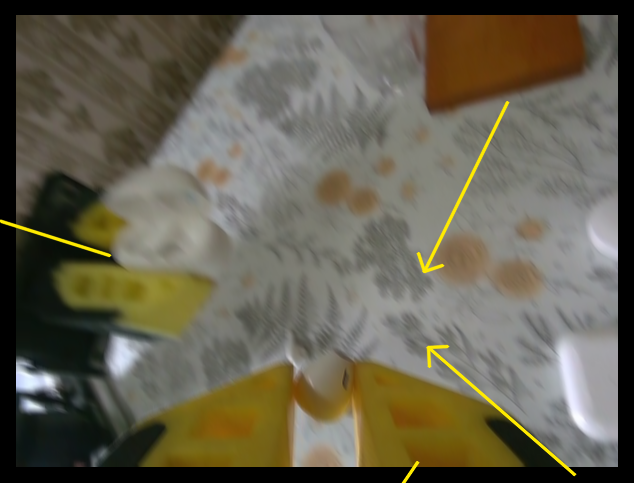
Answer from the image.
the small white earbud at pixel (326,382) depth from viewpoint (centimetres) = 9
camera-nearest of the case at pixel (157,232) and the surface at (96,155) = case at pixel (157,232)
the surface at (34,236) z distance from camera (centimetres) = 17
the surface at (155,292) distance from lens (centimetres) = 15
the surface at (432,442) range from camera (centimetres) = 6
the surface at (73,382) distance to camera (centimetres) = 46
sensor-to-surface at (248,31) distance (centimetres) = 58
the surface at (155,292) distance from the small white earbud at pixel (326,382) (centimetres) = 10
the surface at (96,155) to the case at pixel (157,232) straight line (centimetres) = 56
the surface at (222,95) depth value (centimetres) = 55
